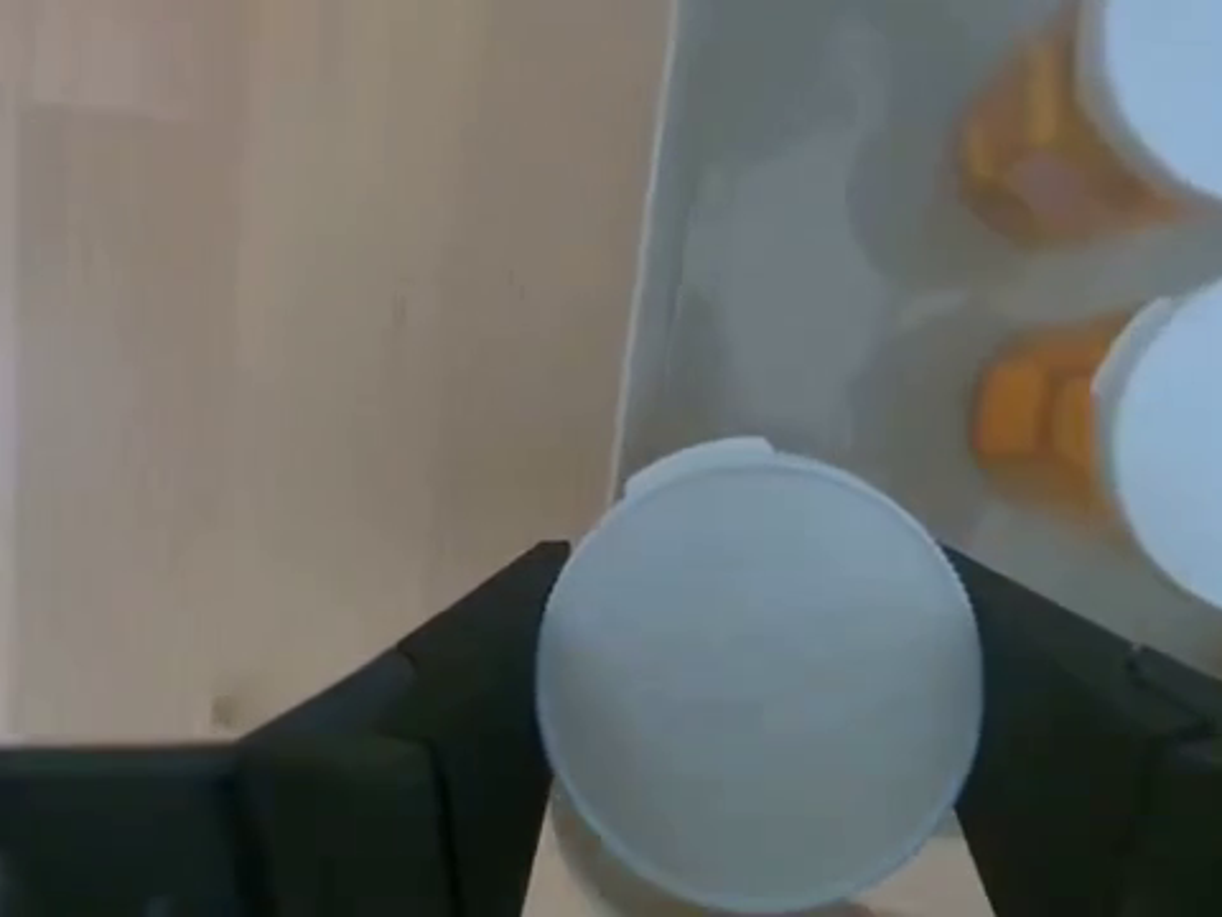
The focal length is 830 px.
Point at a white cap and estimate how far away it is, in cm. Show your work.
Location: (762, 645)
Edges: (570, 564), (951, 806)
Span in pixels = √((951 - 570)² + (806 - 564)²) = 451 px
True span ≈ 4.5 cm
Distance = focal length · true span / span in pixels = 830 · 4.5 / 451 = 8.3 cm
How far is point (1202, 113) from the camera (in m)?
0.095
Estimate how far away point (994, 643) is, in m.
0.080
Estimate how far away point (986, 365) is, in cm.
16.3
